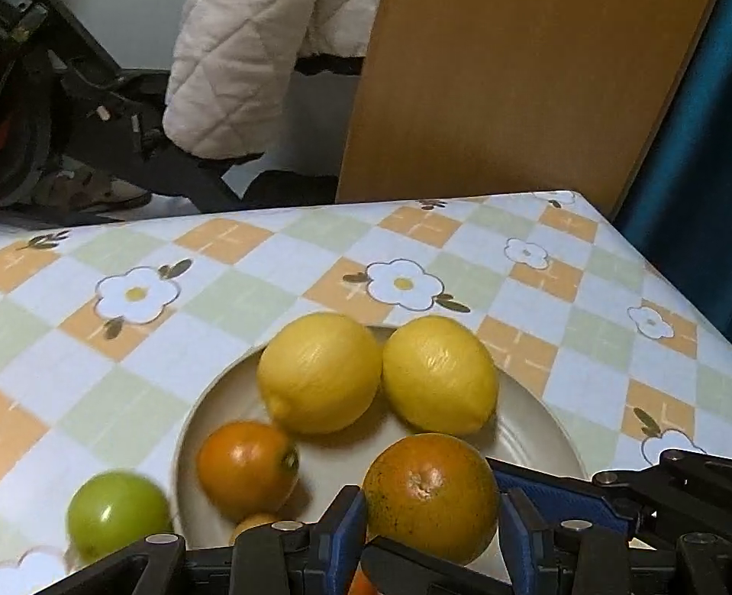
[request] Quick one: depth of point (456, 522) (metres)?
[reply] 0.142
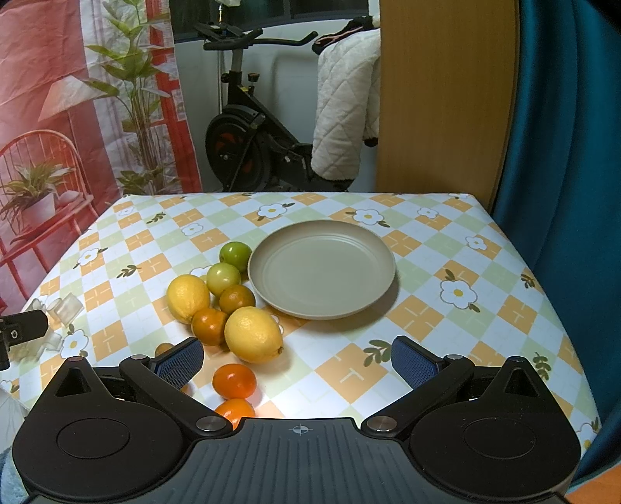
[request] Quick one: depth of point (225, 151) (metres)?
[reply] 1.389
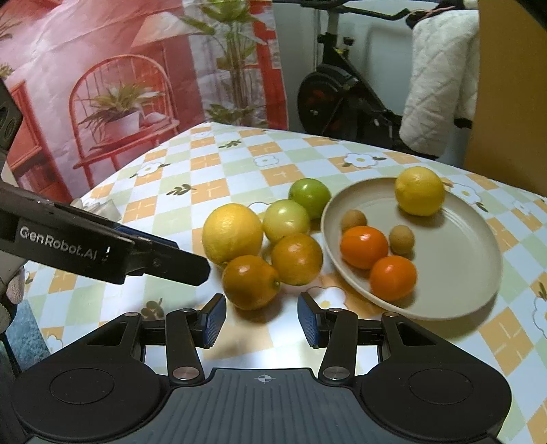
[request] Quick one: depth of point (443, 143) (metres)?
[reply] 0.606
